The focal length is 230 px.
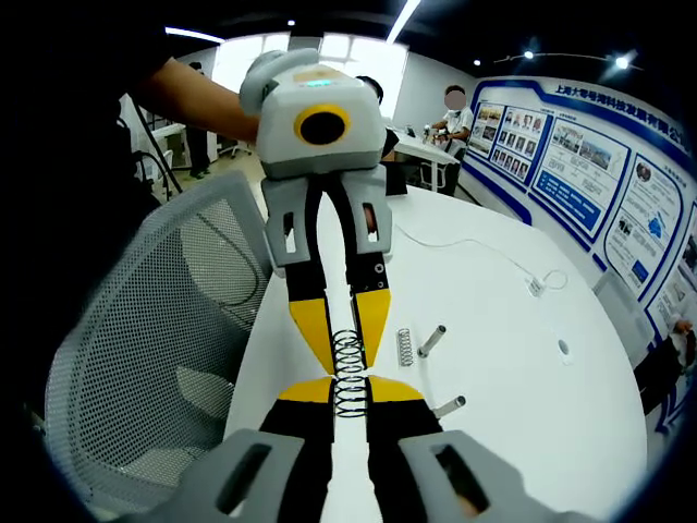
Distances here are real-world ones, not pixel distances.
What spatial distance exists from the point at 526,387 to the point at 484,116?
4.445 m

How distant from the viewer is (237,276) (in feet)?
1.039

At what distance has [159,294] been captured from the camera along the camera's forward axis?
186 mm

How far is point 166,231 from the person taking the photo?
19.4 centimetres

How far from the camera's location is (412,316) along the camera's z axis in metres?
0.332

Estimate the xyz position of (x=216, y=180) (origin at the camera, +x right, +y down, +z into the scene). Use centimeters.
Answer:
(-19.0, -12.6, 26.4)

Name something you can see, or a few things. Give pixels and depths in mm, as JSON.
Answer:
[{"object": "loose spring", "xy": [404, 347], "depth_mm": 283}]

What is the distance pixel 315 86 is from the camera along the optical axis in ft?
0.267

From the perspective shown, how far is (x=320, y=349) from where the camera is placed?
0.418 feet

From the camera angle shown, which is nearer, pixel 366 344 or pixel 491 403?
pixel 366 344

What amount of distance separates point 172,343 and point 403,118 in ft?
15.469

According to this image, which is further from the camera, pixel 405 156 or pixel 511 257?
pixel 405 156

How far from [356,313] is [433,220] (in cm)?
55.7

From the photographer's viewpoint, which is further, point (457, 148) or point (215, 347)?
point (457, 148)

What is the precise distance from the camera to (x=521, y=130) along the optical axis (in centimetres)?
206.5

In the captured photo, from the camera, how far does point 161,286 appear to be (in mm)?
189

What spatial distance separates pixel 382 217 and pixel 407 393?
99 millimetres

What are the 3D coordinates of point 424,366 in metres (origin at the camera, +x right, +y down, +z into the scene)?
(0.093, 0.125, 0.269)
